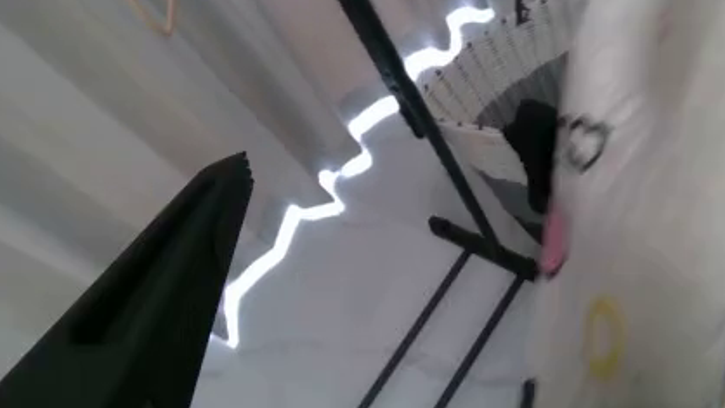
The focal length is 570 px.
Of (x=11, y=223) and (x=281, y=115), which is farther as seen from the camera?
(x=281, y=115)

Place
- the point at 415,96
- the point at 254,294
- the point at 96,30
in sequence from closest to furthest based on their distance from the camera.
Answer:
the point at 415,96
the point at 96,30
the point at 254,294

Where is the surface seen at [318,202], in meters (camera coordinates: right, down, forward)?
(-0.108, -0.005, 1.444)

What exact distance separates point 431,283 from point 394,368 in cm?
19.5

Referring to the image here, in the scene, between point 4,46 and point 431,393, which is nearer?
point 4,46

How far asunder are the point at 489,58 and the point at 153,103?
0.654 m

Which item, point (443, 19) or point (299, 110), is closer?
point (299, 110)

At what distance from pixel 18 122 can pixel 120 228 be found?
11.18 inches

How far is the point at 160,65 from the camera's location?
3.629 feet

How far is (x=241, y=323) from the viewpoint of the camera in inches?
54.15

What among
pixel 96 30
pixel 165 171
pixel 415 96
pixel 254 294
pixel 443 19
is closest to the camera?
pixel 415 96

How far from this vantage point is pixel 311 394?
1.211 m

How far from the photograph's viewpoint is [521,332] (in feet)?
3.607

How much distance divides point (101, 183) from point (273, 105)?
381 mm

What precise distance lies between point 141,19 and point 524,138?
0.725 m

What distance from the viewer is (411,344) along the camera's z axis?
1.181 meters

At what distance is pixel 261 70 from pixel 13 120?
0.463 metres

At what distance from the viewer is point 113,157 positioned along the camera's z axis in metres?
1.117

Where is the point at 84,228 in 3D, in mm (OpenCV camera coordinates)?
(-522, 45, 1124)

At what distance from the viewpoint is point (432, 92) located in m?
1.048

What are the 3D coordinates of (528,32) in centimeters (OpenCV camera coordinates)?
(31.4, -32.6, 104.0)

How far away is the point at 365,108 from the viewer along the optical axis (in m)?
1.537

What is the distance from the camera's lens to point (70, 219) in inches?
43.35
